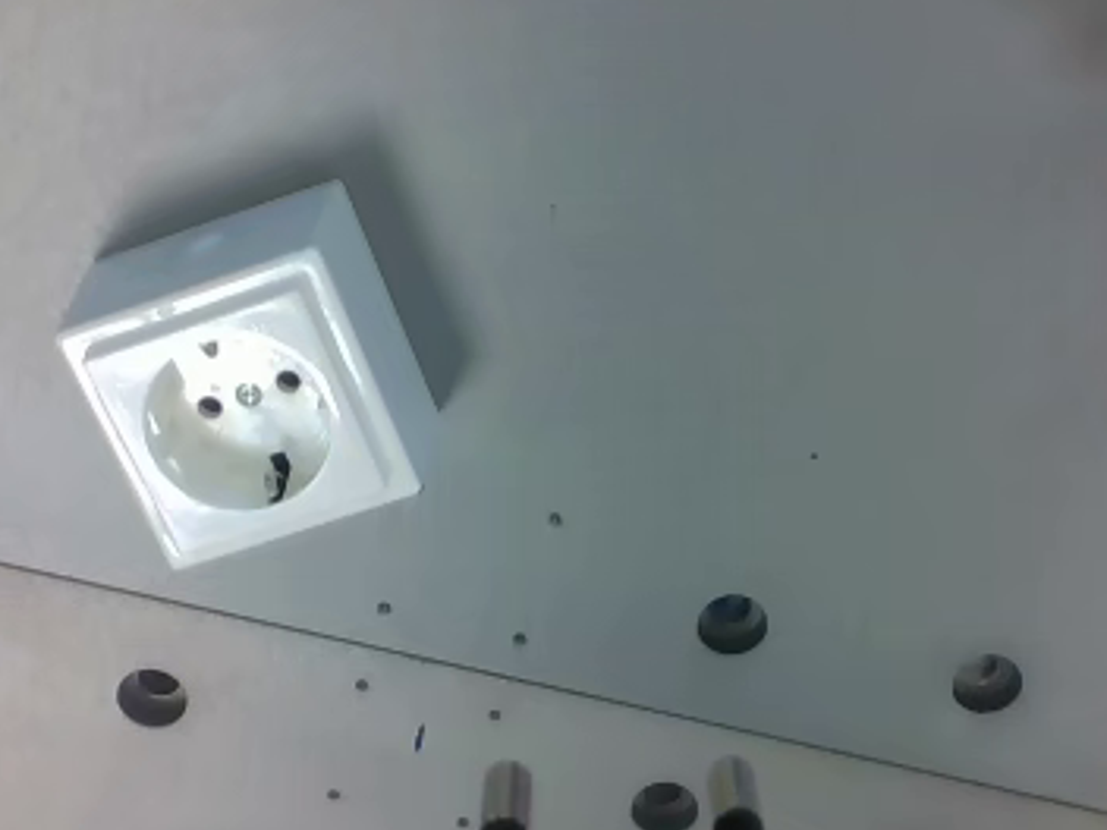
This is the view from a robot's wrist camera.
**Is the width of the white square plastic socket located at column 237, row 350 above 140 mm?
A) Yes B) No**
B) No

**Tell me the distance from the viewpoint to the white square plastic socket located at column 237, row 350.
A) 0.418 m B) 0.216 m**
A) 0.418 m

